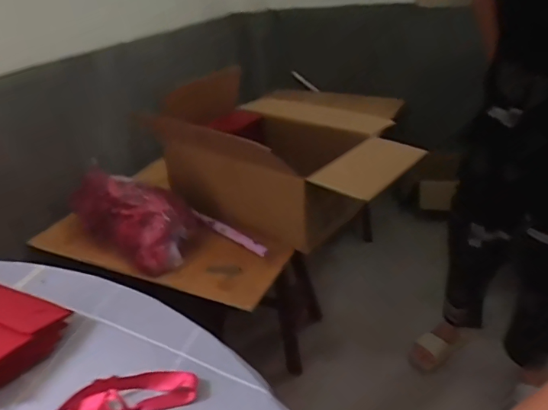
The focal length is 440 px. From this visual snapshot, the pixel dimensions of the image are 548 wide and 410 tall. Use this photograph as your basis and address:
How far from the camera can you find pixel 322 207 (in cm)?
119.4

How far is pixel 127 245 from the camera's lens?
142.5cm

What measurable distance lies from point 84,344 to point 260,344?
1.057 meters

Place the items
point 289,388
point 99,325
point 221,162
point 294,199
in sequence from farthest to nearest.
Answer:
point 289,388
point 221,162
point 294,199
point 99,325

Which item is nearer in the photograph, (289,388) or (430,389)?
(430,389)

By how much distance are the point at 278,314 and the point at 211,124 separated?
85.5 centimetres

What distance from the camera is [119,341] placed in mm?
561

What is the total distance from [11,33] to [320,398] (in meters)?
1.461

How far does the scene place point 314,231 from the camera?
4.112ft

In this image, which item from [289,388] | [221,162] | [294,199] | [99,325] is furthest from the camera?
[289,388]

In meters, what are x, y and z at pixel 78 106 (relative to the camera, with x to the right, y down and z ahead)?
(-0.865, -0.437, 1.944)

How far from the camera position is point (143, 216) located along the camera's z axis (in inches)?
51.21

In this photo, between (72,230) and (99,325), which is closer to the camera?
(99,325)

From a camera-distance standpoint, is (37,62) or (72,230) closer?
(37,62)

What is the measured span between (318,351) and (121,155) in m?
1.278

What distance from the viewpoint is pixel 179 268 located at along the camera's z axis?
1272 mm

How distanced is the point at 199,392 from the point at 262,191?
33.46 inches

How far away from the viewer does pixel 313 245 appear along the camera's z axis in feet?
4.197

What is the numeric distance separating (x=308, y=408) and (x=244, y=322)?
14.12 inches

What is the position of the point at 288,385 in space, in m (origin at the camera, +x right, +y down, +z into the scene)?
(0.053, 0.640, 1.560)

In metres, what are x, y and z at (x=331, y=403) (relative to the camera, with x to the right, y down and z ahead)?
(0.189, 0.651, 1.442)

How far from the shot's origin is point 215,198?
1478 mm

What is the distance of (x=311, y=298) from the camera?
1.735 meters
